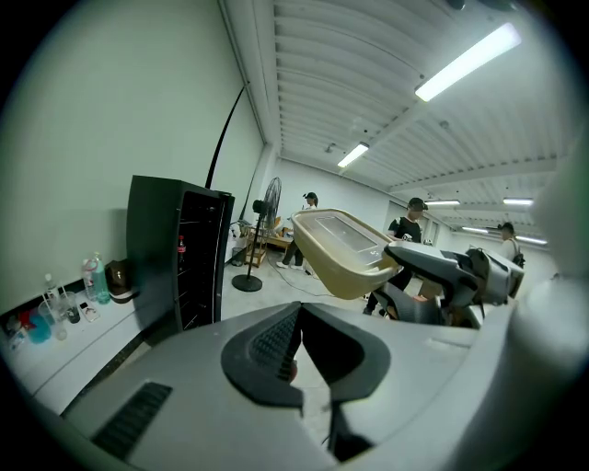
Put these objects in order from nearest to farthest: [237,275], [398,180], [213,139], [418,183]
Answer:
1. [213,139]
2. [237,275]
3. [418,183]
4. [398,180]

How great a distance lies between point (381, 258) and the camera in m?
0.140

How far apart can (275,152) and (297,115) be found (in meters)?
1.423

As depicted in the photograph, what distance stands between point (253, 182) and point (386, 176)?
12.543ft

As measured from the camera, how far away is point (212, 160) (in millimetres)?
1322

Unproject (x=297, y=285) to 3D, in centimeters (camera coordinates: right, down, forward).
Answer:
(1.2, 82.4, 219.9)

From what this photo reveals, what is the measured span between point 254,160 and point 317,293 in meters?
2.942

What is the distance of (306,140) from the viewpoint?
9.969 feet

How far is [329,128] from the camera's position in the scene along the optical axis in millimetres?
2365

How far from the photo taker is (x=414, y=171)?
8.977 ft

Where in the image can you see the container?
[346,254]

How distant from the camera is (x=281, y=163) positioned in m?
4.089

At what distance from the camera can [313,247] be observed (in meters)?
0.153

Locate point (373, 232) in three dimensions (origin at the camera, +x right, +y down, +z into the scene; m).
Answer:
(0.108, -0.004, 0.183)

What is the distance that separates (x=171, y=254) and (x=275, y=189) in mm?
1320

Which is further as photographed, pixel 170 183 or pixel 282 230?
pixel 282 230

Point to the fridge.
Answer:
(179, 254)

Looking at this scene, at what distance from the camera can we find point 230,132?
1440mm

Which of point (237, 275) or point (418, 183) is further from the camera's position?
point (418, 183)
